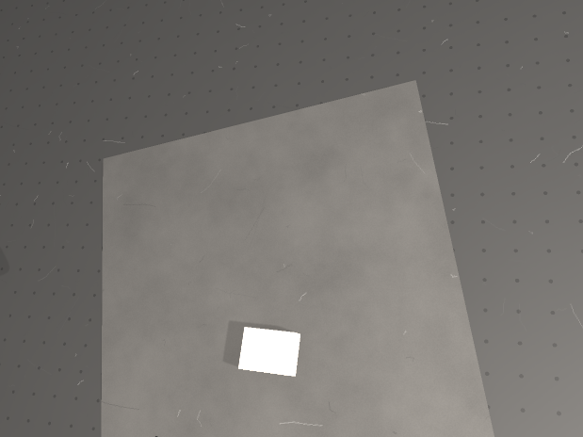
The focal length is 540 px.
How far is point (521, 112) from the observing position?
36.7 cm

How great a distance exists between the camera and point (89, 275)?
1.399 ft

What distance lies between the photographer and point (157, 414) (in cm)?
37.6

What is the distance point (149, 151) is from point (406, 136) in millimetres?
209

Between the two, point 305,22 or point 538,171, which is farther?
point 305,22

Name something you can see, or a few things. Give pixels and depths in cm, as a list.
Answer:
- block (269, 351): 35.3 cm

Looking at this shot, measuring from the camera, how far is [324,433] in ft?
1.121

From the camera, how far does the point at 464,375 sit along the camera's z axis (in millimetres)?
329

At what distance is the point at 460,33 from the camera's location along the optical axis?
0.398m

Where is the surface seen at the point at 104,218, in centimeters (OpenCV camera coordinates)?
(-15.3, 0.0, 43.8)

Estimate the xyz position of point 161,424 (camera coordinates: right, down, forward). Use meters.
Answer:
(-0.090, 0.143, 0.373)

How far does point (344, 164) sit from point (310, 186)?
0.096 feet

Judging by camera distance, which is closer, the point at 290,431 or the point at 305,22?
the point at 290,431

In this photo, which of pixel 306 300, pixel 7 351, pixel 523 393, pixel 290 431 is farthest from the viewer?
pixel 7 351

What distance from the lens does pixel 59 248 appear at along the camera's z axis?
0.443 metres

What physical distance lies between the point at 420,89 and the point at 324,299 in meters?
0.168

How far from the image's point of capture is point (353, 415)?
1.115ft

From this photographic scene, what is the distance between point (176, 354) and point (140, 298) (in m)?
0.053
